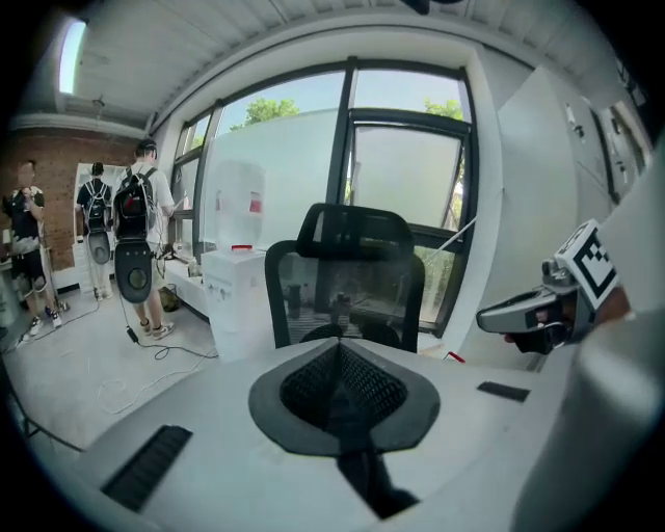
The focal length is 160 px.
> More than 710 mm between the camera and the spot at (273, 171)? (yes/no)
yes
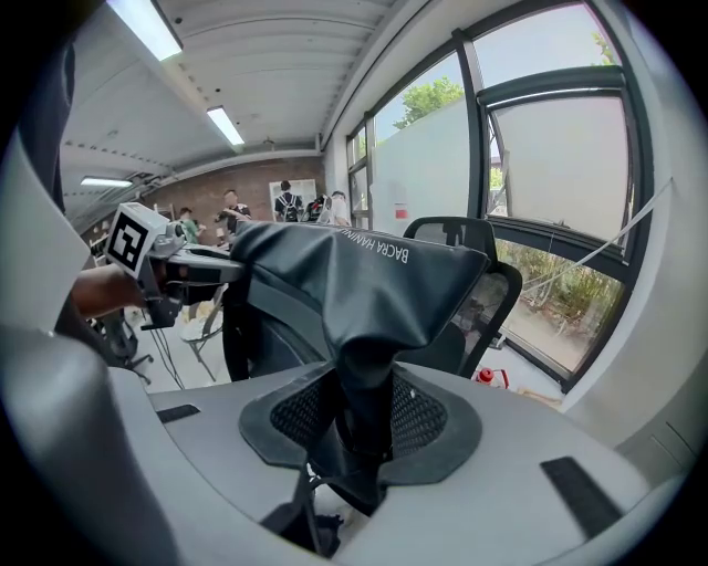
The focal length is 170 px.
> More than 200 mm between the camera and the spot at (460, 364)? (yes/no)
yes
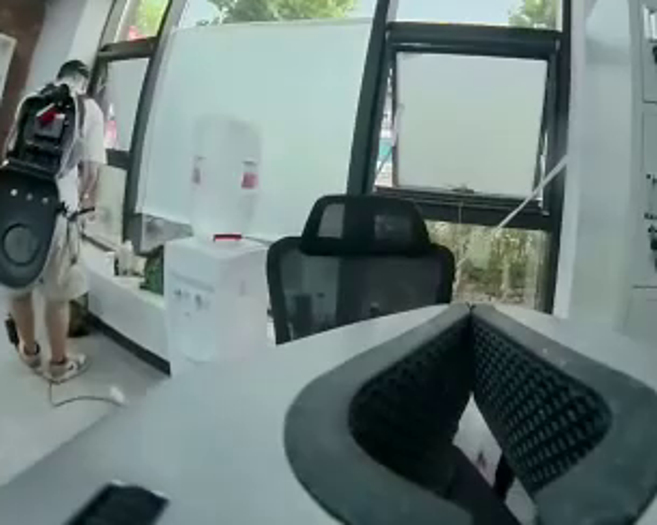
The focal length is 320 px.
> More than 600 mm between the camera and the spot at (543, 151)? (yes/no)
yes
